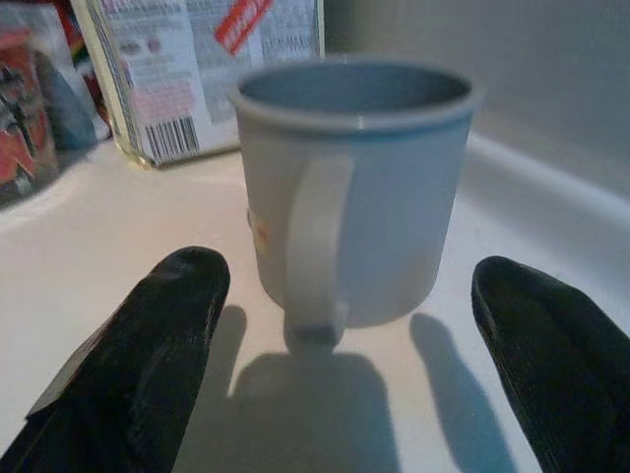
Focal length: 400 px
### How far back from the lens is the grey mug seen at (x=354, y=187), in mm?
It's roughly 106 millimeters from the lens.

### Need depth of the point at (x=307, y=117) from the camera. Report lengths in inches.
I'd estimate 3.9 inches.

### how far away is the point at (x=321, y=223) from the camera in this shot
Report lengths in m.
0.089 meters, roughly.

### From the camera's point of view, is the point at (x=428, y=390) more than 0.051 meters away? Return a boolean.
True

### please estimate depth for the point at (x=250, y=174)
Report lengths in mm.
Depth: 126 millimeters.

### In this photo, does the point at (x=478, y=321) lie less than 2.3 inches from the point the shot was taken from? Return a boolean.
False

